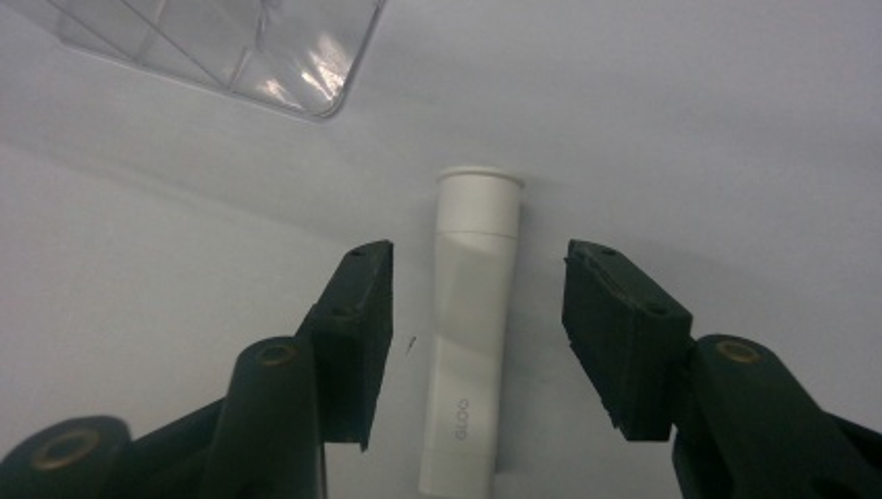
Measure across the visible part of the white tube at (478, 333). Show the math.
Actual size: about 2.0 cm
Endpoints: (436, 330), (505, 335)
Size in the image = sqrt((505 - 436)^2 + (335 - 330)^2) = 69 px
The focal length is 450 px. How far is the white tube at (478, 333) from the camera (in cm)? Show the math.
Depth = focal length * actual size / size in the image = 450 * 2.0 / 69 = 13.0 cm
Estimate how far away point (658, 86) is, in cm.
14.6
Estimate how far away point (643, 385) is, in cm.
7.1
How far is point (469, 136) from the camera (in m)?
0.154
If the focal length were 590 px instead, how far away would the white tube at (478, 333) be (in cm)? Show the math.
Depth = focal length * actual size / size in the image = 590 * 2.0 / 69 = 17.1 cm
